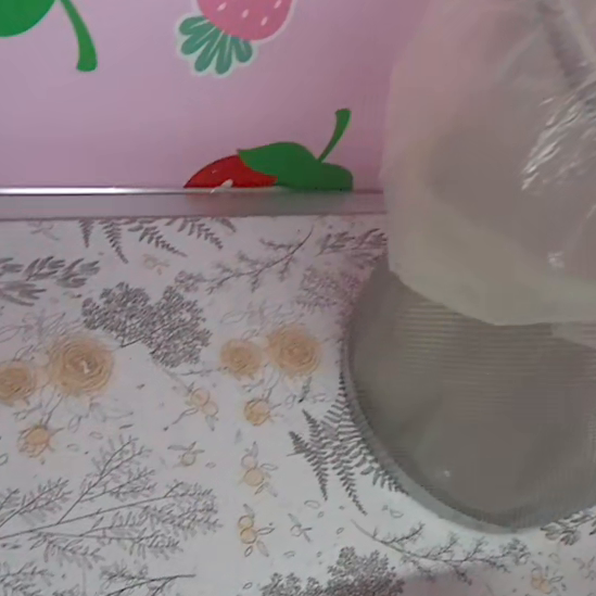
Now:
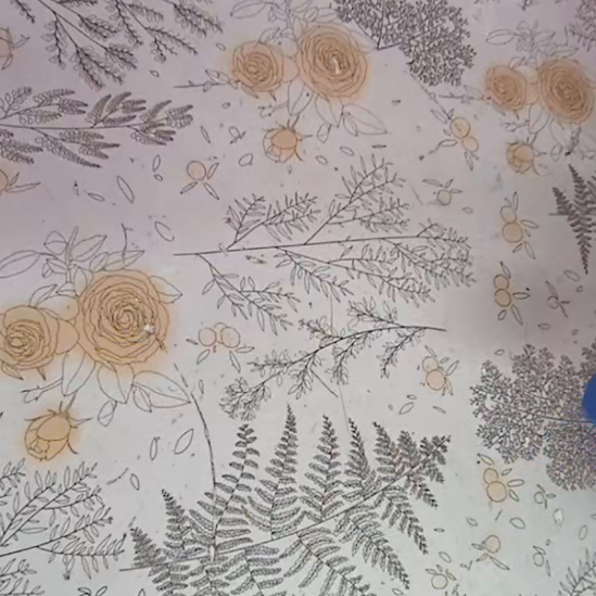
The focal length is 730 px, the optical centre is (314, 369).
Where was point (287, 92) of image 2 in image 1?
[39, 396]
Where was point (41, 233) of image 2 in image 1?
out of view
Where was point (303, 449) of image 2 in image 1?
out of view
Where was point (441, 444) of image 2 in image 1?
out of view
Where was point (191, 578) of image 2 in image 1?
out of view
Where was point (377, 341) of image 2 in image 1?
out of view
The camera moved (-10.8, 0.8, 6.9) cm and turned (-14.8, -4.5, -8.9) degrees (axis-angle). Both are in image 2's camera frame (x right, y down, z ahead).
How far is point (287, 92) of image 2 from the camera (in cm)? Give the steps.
Same point in image 1: (39, 396)
Lens distortion: small, but non-square pixels can throw off triangulation
Depth ≈ 36.7 cm
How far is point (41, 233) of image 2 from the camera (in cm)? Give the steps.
Same point in image 1: out of view, so can't triangulate
Depth ≈ 31.5 cm
